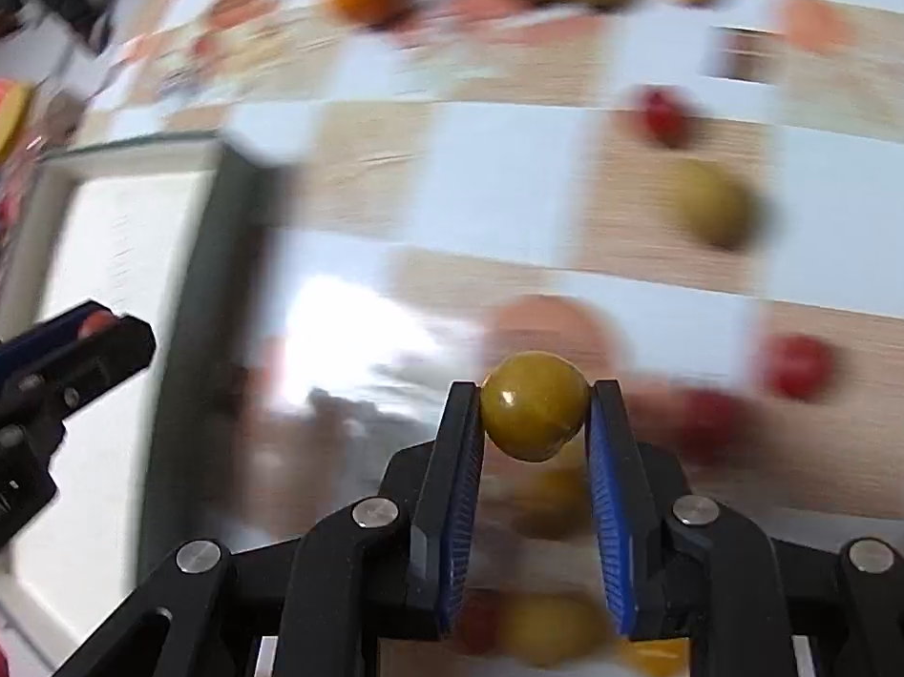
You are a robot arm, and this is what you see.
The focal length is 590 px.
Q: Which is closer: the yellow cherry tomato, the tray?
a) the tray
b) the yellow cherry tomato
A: b
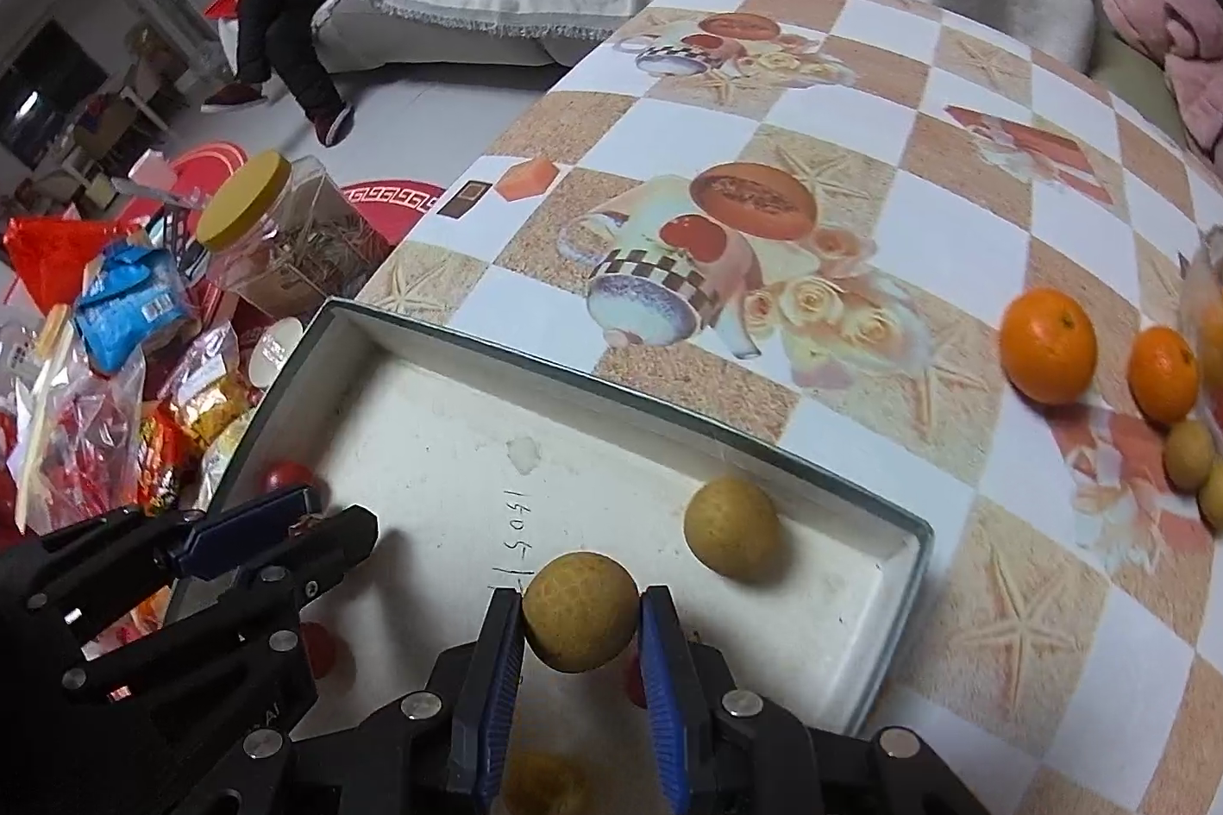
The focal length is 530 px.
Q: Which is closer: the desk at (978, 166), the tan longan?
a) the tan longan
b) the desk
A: a
